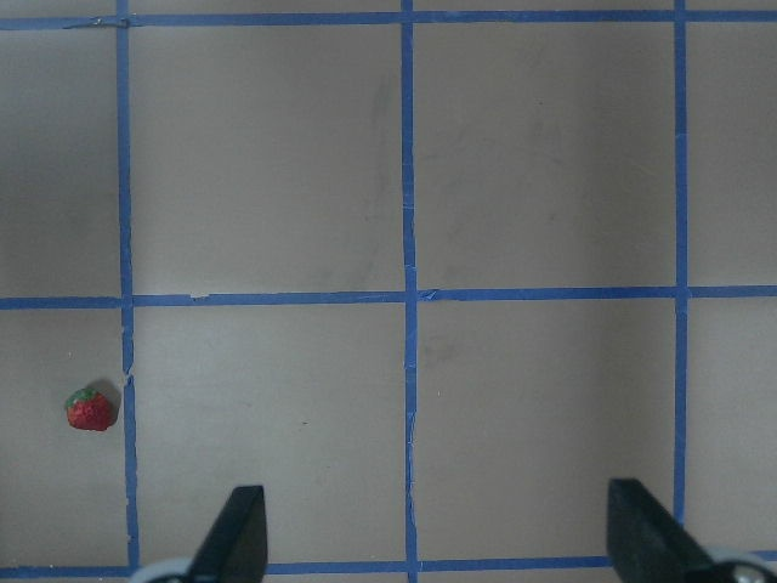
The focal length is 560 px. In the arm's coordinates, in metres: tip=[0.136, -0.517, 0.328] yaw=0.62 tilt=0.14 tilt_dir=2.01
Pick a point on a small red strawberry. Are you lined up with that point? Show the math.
Small red strawberry: pixel (90, 412)
Going straight down, the gripper lands at: (399, 371)
Offset right in the picture ≈ -0.257 m
Offset up in the picture ≈ -0.025 m
Picture right, in the arm's axes = (cos(yaw), sin(yaw)) = (cos(0.62), sin(0.62)) = (0.814, 0.581)
Picture up, in the arm's axes = (-sin(yaw), cos(yaw)) = (-0.581, 0.814)
Move = offset right * picture right + offset up * picture up = -0.257 * (0.814, 0.581) + (-0.025) * (-0.581, 0.814) = (-0.195, -0.170) m
New position = tip + move = (0.136, -0.517) + (-0.195, -0.170) = (-0.059, -0.687) m
Distance to move = sqrt((-0.195)^2 + (-0.170)^2) = 0.259 m
Lined up (within 0.02 m)? 0.259 >= 0.02, so no
